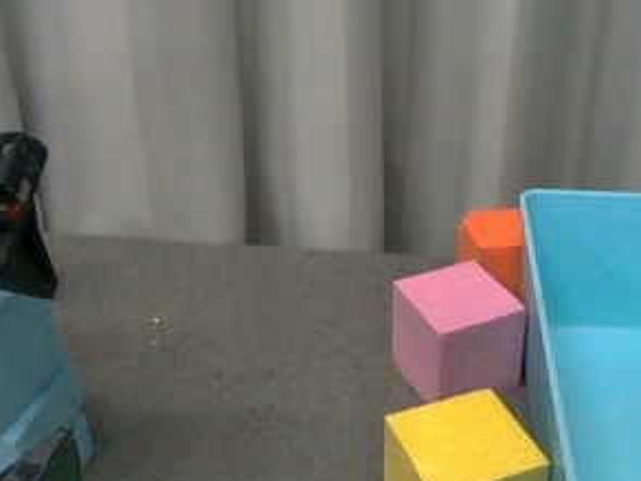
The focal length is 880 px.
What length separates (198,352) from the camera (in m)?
0.583

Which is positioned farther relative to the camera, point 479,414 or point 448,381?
point 448,381

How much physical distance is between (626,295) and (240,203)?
31.0 centimetres

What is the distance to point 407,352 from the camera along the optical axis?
1.770 feet

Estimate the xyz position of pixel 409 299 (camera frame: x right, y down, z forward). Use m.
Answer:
(0.053, 0.035, 0.518)

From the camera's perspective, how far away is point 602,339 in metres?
0.581

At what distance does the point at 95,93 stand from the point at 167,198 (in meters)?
0.096

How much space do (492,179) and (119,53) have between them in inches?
11.47

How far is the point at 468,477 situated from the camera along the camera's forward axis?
387mm

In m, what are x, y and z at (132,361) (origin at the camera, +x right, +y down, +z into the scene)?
(-0.122, 0.079, 0.576)

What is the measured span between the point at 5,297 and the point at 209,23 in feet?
0.957

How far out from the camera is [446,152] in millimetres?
690

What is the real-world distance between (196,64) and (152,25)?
0.139 ft

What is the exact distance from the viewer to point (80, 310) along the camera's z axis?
0.629 m

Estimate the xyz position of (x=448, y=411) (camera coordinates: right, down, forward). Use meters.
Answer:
(0.063, 0.084, 0.424)

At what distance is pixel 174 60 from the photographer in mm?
634

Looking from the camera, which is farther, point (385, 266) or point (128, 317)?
point (385, 266)

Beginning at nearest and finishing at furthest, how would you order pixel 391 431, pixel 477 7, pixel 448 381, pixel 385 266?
pixel 391 431 < pixel 448 381 < pixel 477 7 < pixel 385 266

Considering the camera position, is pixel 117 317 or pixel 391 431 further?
pixel 117 317

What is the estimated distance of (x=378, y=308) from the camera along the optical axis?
0.624 m

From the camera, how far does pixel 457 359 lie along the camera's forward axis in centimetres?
50.2

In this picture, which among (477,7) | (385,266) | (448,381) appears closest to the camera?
(448,381)

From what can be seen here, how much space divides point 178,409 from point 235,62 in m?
0.269
